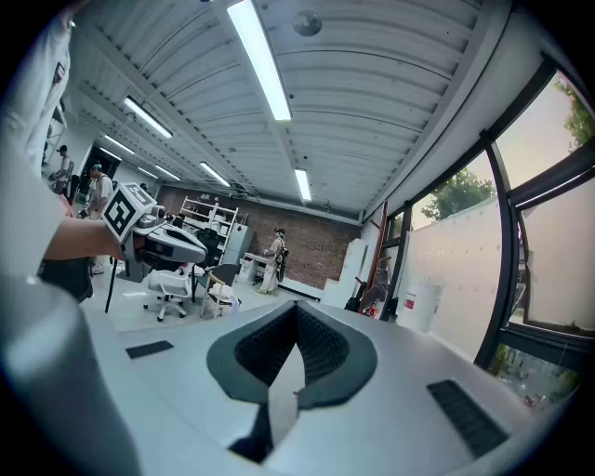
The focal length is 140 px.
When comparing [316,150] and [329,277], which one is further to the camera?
[329,277]

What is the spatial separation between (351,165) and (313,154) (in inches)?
27.66

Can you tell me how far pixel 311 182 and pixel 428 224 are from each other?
2.534m

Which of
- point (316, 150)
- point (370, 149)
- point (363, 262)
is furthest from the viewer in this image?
point (363, 262)

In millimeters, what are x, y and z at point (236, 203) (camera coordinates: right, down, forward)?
(-2345, -1199, 5052)

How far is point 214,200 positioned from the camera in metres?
4.861

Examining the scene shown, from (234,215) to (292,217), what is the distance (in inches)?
74.78

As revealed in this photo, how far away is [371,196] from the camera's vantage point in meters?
3.014

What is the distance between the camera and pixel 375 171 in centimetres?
217.3

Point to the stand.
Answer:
(380, 265)

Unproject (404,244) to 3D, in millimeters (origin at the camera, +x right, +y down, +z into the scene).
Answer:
(1748, 157, 1974)

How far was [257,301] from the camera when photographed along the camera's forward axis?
277.3 centimetres

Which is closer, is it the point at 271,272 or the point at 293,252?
the point at 271,272

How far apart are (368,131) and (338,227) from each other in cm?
308.0

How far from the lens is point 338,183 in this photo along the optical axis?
2.967 meters

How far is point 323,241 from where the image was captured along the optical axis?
433.0 cm

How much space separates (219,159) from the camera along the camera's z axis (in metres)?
3.055

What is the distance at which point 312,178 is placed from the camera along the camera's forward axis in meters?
3.098
